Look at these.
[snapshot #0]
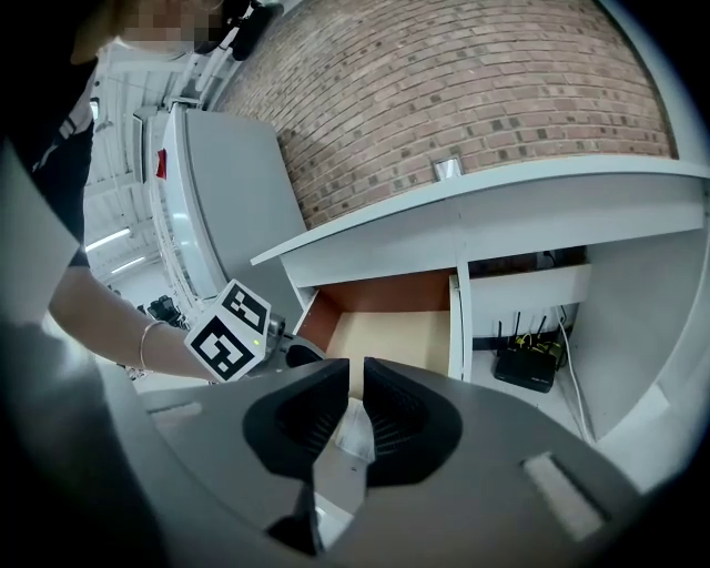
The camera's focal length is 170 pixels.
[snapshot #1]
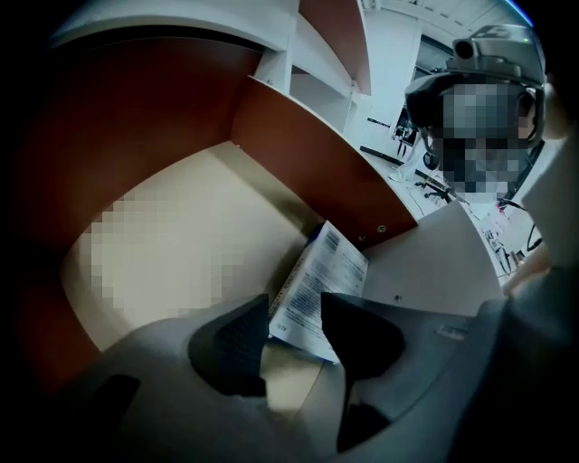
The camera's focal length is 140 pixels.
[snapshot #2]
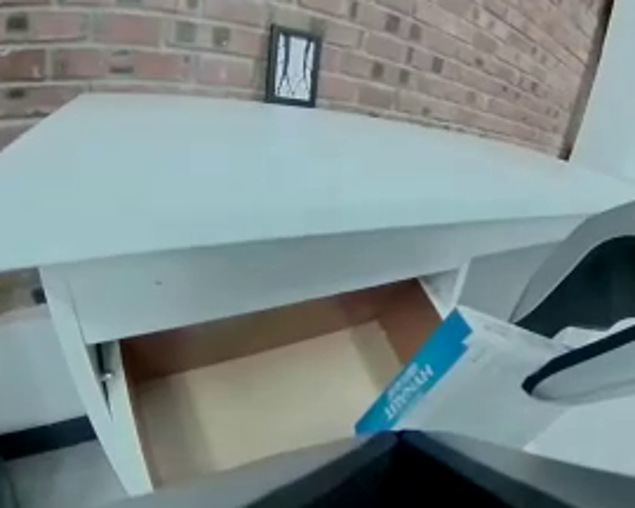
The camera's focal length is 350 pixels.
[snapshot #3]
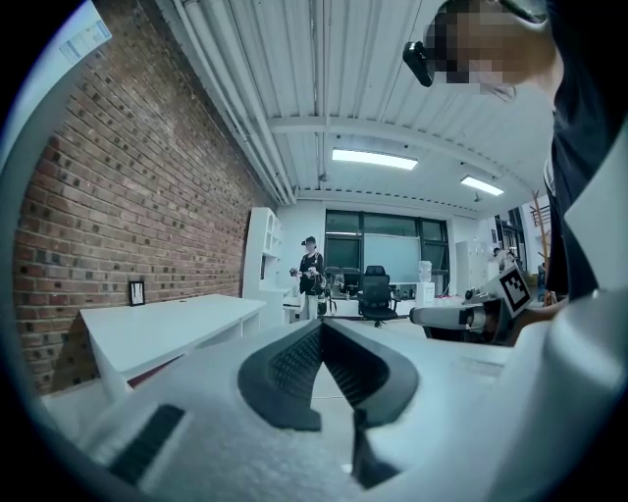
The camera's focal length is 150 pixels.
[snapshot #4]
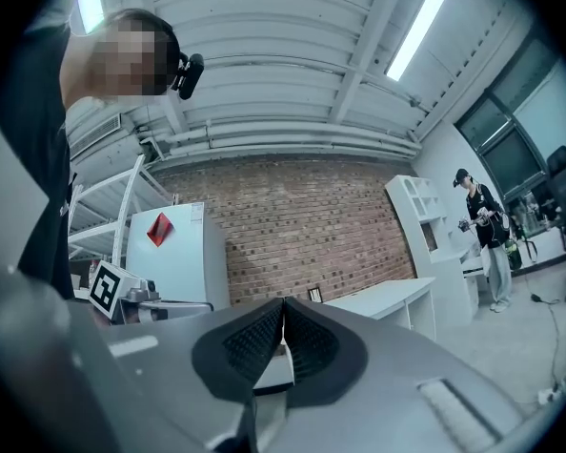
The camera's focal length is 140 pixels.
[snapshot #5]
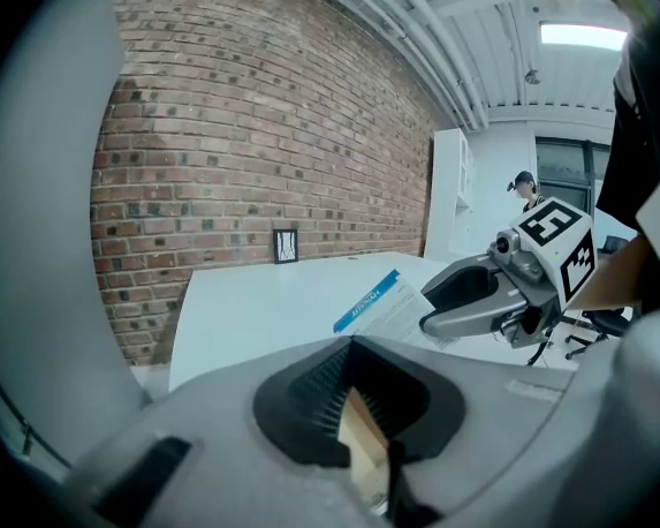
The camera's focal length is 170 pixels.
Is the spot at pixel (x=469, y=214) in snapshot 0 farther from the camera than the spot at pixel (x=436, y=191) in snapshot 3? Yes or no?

No.

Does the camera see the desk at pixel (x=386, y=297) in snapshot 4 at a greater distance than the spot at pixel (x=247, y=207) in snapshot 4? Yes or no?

No.

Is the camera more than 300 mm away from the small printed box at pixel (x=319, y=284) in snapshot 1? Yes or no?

No.

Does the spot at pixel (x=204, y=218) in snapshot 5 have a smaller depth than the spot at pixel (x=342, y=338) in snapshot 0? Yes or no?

No.

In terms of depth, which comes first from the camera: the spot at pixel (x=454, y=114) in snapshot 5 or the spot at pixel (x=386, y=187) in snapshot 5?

The spot at pixel (x=386, y=187) in snapshot 5.

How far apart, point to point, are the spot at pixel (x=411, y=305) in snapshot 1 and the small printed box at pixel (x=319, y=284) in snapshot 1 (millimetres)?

Roughly 88 mm.

